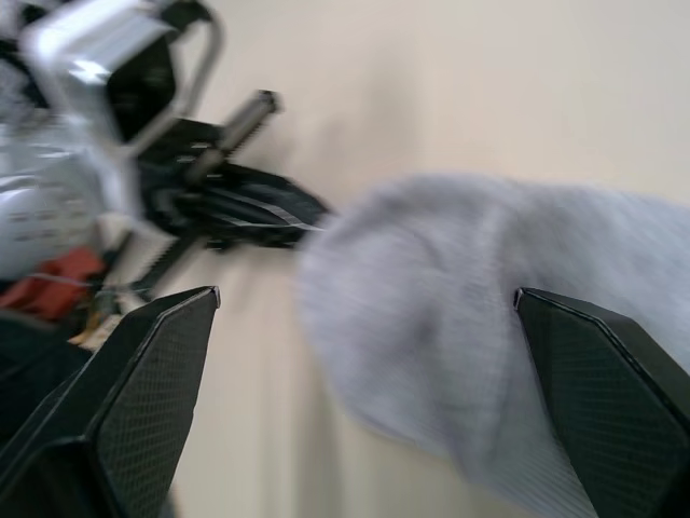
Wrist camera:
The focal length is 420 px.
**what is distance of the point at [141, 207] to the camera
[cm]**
19.9 centimeters

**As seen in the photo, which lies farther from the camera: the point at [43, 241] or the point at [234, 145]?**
the point at [43, 241]

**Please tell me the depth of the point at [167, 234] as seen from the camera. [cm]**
20.9 centimeters

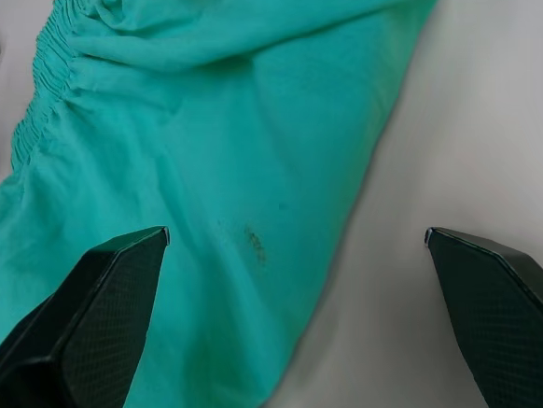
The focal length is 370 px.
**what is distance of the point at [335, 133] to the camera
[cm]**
10.1 centimeters

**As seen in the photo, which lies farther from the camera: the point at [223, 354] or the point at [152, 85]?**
the point at [152, 85]

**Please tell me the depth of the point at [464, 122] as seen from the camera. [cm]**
10.2 centimeters

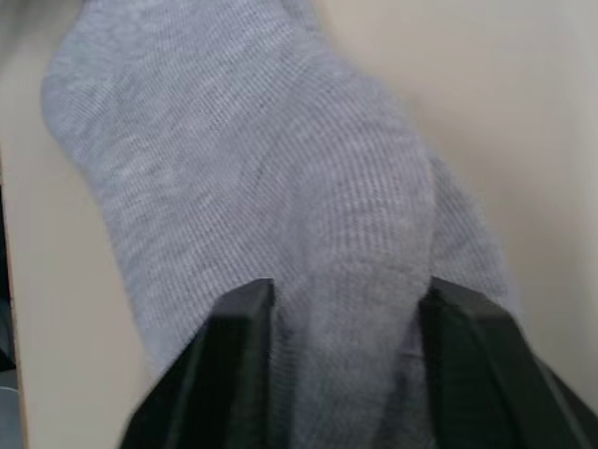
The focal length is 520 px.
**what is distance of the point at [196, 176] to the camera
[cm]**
13.3 centimeters

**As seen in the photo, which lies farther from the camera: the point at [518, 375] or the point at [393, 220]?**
the point at [393, 220]

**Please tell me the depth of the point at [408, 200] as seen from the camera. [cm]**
9.2 centimeters

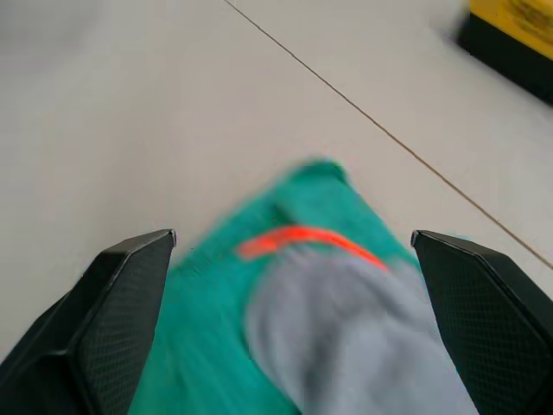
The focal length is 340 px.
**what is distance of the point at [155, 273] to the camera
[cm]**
8.9 centimeters

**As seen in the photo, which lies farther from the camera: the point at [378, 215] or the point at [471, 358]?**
the point at [378, 215]

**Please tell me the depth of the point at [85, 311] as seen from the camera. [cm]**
5.9 centimeters

